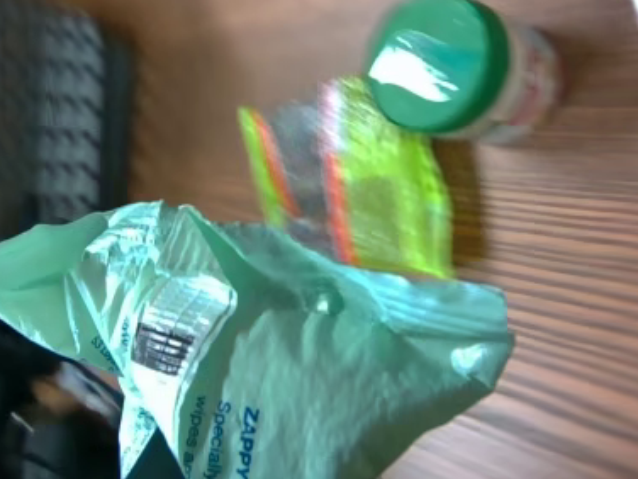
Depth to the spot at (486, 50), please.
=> Around 24.4 centimeters.
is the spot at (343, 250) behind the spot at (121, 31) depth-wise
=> No.
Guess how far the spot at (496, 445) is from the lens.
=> Around 34.3 centimeters.
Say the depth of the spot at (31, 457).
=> Around 37.5 centimeters.
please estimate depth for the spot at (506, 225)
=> Around 33.0 centimeters.
